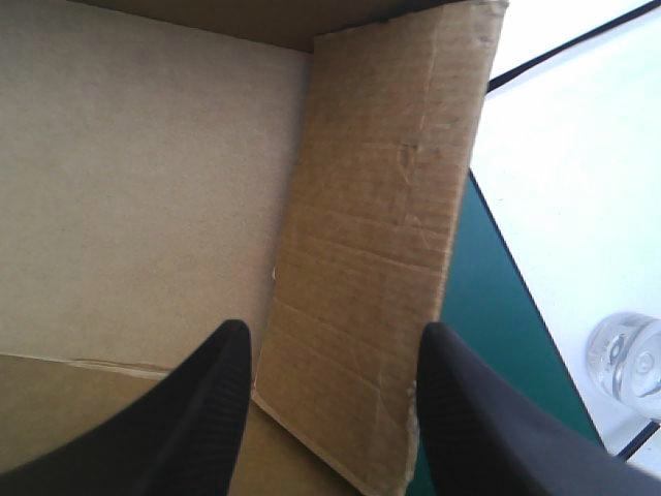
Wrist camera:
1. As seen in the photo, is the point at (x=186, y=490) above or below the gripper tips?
In the photo, the point at (x=186, y=490) is below the gripper tips.
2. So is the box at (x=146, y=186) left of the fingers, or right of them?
Left!
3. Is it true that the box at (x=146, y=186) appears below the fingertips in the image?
No.
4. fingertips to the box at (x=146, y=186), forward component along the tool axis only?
Estimated 15.4 centimetres.
